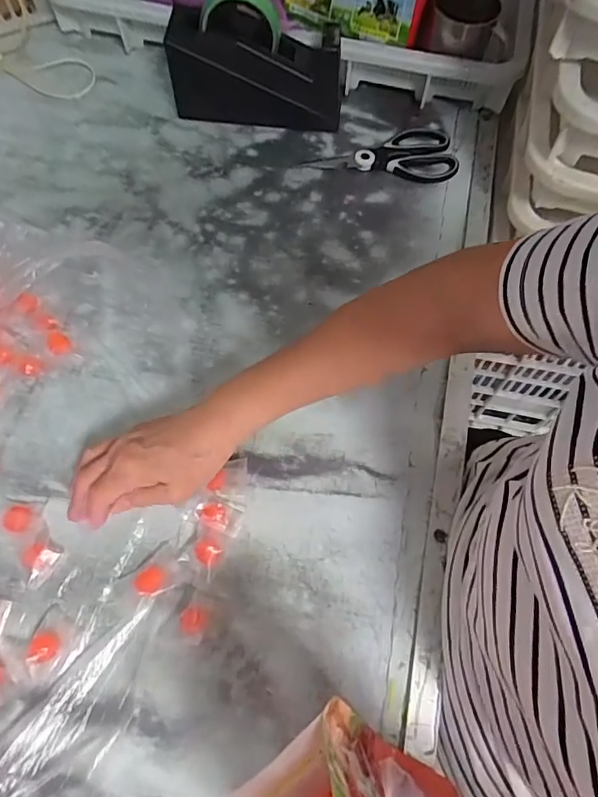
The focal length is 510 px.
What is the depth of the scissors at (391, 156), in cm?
62.5
